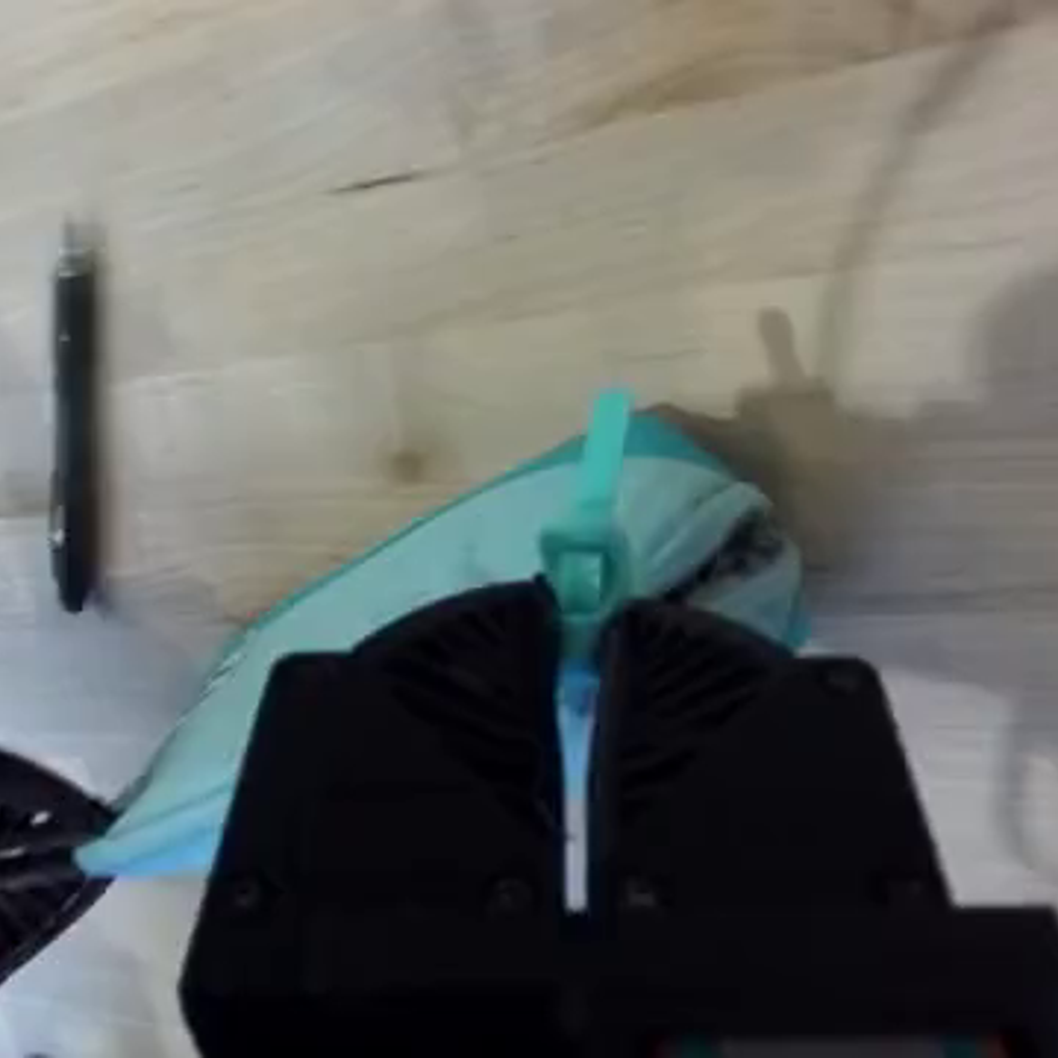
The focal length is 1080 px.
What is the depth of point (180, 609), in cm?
39.6
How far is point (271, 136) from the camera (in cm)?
32.7
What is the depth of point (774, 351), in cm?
28.1
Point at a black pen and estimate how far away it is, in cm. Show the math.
Location: (72, 421)
Endpoints: (73, 221), (73, 612)
Span in the image = 612 − 221 = 391 px
Physical span ≈ 14.4 cm
Depth = focal length × physical span ÷ span in the image = 1080 × 14.4 ÷ 391 = 39.8 cm
